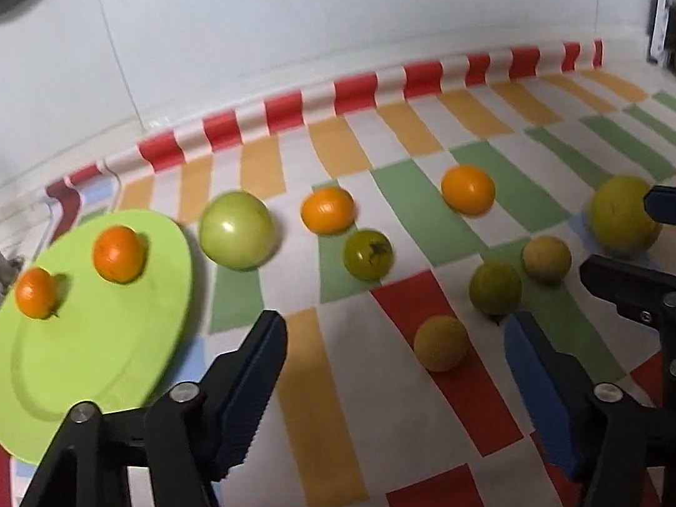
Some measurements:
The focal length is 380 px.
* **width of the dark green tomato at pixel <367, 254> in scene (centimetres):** 3.0
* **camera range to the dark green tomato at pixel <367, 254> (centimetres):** 20.8
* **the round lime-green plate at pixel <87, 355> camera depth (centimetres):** 18.0
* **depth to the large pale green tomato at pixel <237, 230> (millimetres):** 213
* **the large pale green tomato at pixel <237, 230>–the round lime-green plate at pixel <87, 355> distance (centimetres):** 14.2
